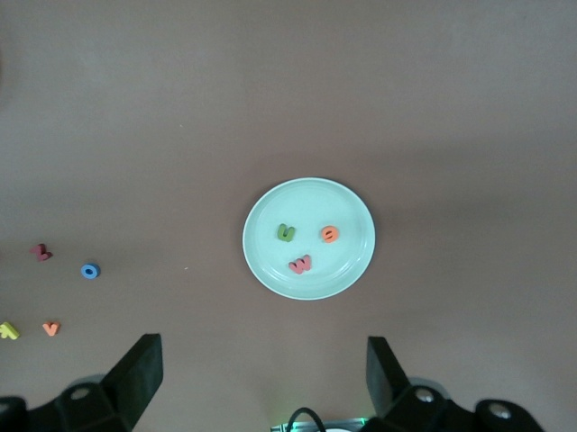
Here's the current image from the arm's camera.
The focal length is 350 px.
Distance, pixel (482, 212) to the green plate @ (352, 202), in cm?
roughly 20.8 centimeters
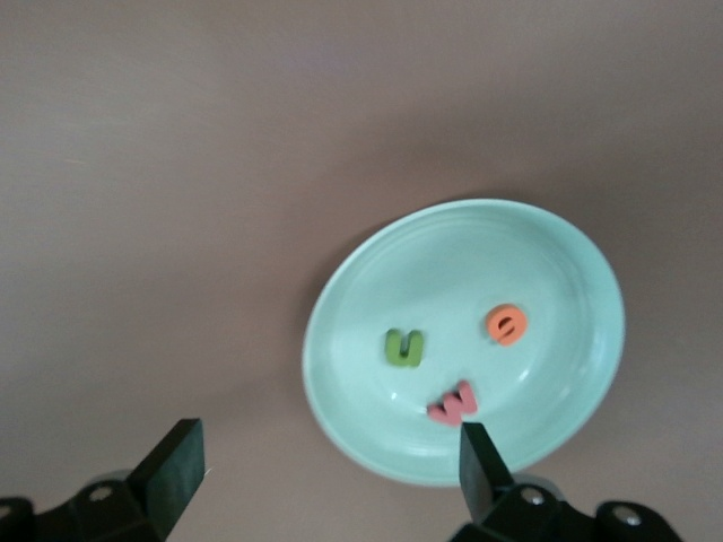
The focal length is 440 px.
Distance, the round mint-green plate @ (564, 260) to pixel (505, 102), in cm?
roughly 10.0 centimeters
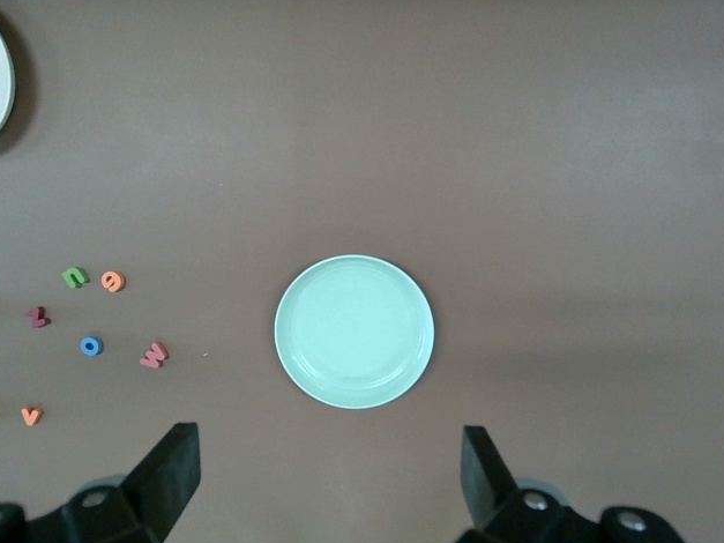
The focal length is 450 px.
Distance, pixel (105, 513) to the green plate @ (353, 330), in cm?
roughly 47.5 centimeters
